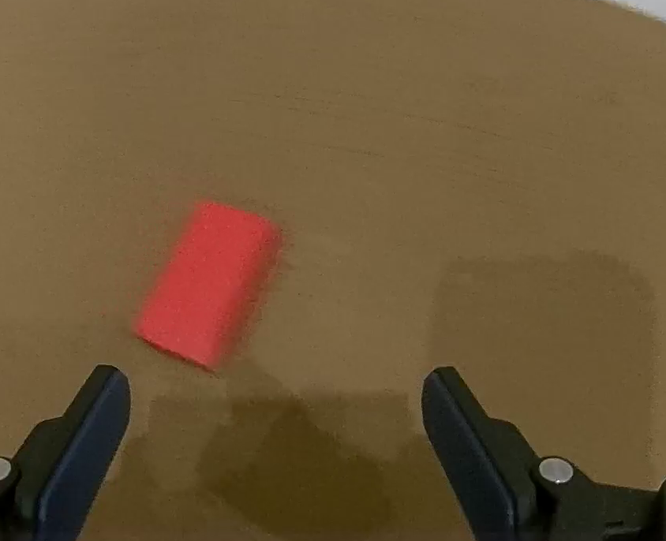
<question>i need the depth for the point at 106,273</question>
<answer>Roughly 18.9 centimetres</answer>
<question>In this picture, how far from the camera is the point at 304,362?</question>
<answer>Roughly 17.5 centimetres</answer>
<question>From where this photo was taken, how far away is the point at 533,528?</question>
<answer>Roughly 7.0 centimetres</answer>
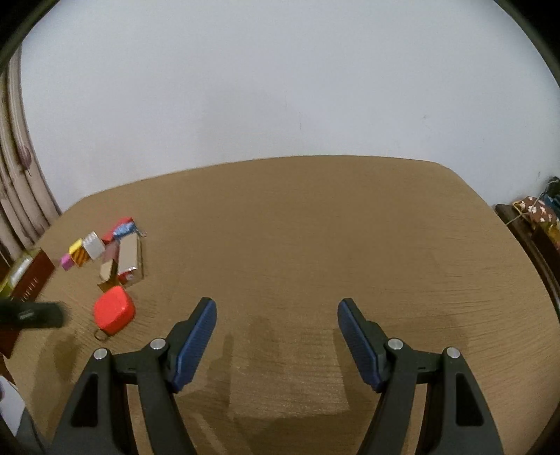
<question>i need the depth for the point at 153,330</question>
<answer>Roughly 14.2 centimetres</answer>
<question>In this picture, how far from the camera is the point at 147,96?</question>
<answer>Roughly 37.6 centimetres</answer>
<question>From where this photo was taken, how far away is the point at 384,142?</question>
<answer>Roughly 40.1 centimetres</answer>
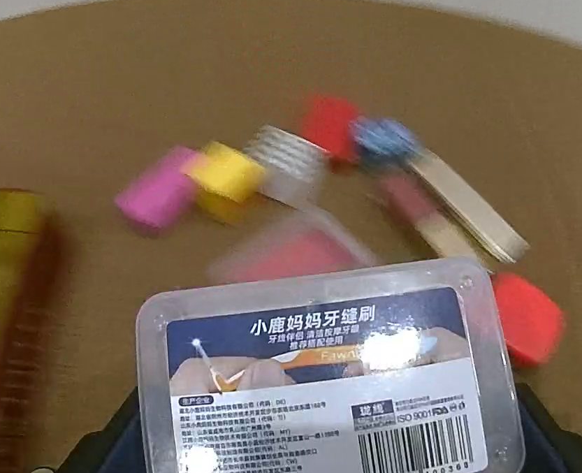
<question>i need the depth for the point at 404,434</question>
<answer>Roughly 7.9 centimetres</answer>
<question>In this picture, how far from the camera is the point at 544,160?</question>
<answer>Roughly 31.1 centimetres</answer>
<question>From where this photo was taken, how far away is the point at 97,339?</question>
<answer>Roughly 23.4 centimetres</answer>
